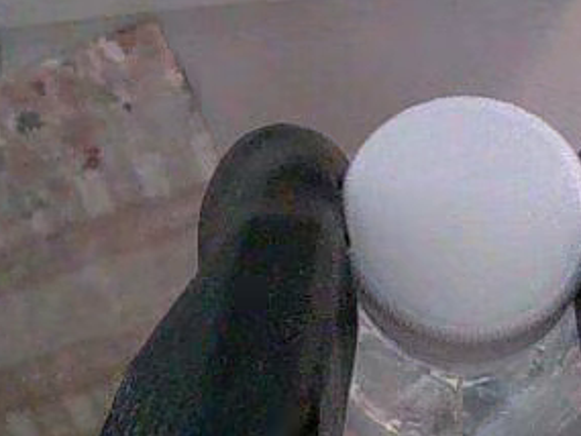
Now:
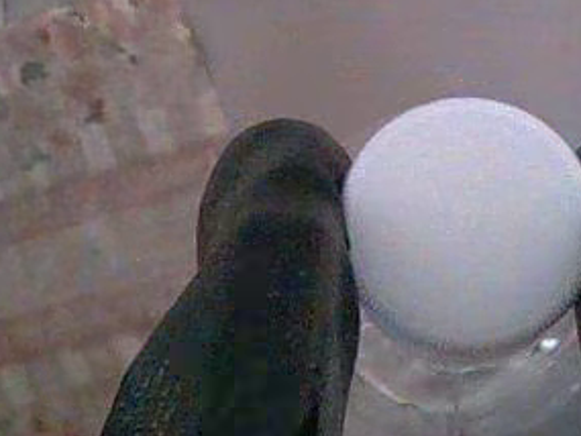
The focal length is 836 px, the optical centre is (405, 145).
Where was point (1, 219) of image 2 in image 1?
[3, 266]
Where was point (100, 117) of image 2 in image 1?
[97, 163]
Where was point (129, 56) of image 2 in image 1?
[123, 103]
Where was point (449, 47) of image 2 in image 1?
[438, 83]
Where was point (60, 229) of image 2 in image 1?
[62, 274]
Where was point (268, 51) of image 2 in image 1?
[260, 93]
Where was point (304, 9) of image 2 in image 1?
[294, 50]
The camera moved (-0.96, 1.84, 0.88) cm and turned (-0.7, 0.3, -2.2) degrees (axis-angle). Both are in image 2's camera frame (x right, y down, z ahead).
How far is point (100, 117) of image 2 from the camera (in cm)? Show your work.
In image 1: (97, 163)
Lens distortion: small
With the camera's turn undone = (97, 163) rotated by (0.7, -0.3, 2.2) degrees = (92, 141)
Shift in y = 141 − 117 = 24 px
Pixels from centre = 141 − 145 = -4 px
Depth = (focal length × move down − pixels from centre × move ahead) / shift = (836 × 1.84 − (-4) × 0.88) / 24 = (1538.24 − (-3.52)) / 24 = 1541.76 / 24 = 64.2 cm
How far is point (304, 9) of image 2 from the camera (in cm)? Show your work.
In image 1: (294, 50)
Lens distortion: small
With the camera's turn undone = (294, 50) rotated by (0.7, -0.3, 2.2) degrees = (293, 35)
Shift in y = 35 − 9 = 26 px
Pixels from centre = 35 − 145 = -110 px
Depth = (focal length × move down − pixels from centre × move ahead) / shift = (836 × 1.84 − (-110) × 0.88) / 26 = (1538.24 − (-96.8)) / 26 = 1635.04 / 26 = 62.9 cm
